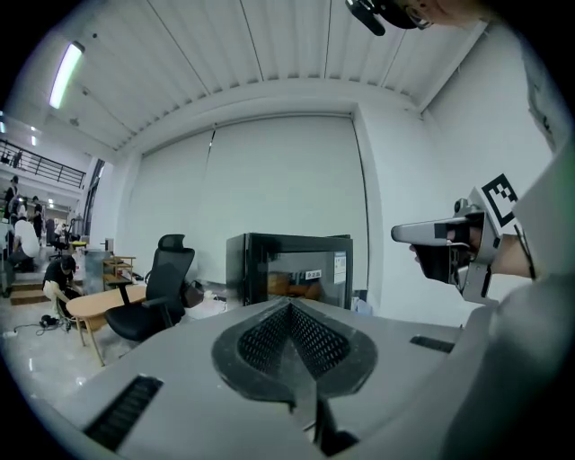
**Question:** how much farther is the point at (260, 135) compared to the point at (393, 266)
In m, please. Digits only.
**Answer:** 0.45

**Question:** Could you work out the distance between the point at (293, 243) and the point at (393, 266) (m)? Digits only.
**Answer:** 1.04

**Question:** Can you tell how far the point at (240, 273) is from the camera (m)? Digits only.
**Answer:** 0.32

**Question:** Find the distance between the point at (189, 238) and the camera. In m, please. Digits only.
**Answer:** 1.34

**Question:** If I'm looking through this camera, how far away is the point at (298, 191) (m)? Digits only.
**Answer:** 1.26

